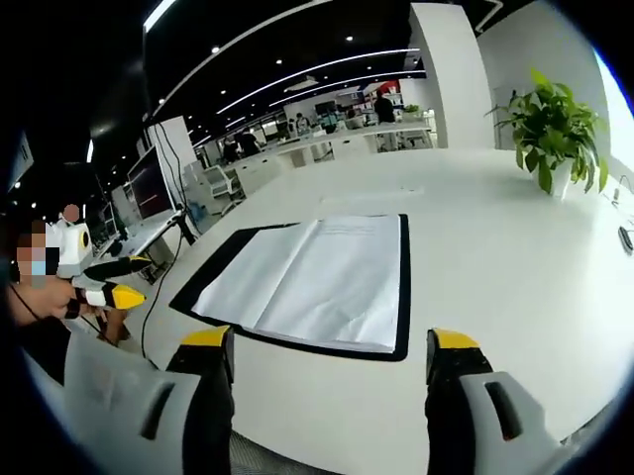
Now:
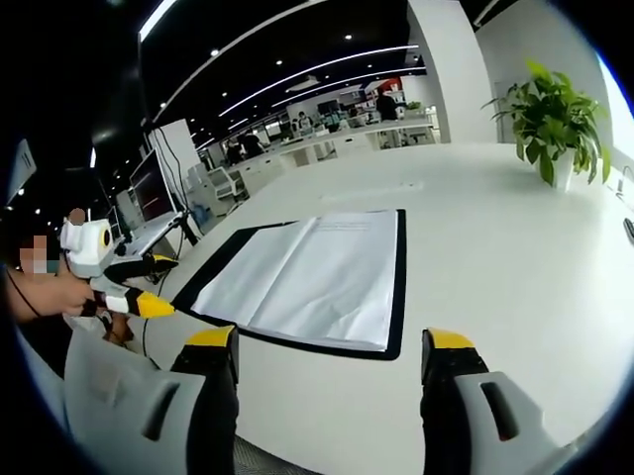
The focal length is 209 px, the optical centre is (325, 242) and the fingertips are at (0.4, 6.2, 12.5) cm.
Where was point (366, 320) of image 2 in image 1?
[375, 323]
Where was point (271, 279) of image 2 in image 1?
[276, 282]
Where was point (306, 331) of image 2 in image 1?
[315, 333]
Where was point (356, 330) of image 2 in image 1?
[365, 332]
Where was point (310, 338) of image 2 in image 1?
[319, 341]
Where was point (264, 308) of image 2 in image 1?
[270, 311]
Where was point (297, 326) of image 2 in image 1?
[306, 328]
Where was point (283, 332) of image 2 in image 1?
[292, 335]
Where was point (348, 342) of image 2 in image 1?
[357, 345]
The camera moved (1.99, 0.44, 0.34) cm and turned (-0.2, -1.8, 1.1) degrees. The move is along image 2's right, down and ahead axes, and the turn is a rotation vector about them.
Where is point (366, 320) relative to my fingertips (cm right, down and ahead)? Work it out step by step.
Match in image 1: (375, 323)
Lens distortion: too large to triangulate
Depth ≈ 21.5 cm
Right of the camera ≈ 4.5 cm
Down from the camera ≈ 8.6 cm
Offset = (right, down, depth) - fingertips = (4.5, 8.6, 21.5) - (0.4, 6.2, 12.5) = (4.1, 2.4, 9.0) cm
Between the fingers? no
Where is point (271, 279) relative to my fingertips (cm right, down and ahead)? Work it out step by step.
Match in image 1: (276, 282)
Lens distortion: small
Corrected for the turn = (276, 282) rotated by (0.2, 1.8, -1.1) degrees = (284, 282)
Disparity in x = 284 - 271 = 13 px
Pixels from centre = 284 - 325 = -41 px
Depth = (focal length * move right - pixels from centre * move ahead) / disparity = (209 * 1.99 - (-41) * 0.34) / 13 = (415.91 - (-13.94)) / 13 = 429.85 / 13 = 33.1 cm
Right of the camera ≈ -8.7 cm
Down from the camera ≈ 6.1 cm
Offset = (right, down, depth) - fingertips = (-8.7, 6.1, 33.1) - (0.4, 6.2, 12.5) = (-9.1, -0.1, 20.6) cm
Between the fingers? no
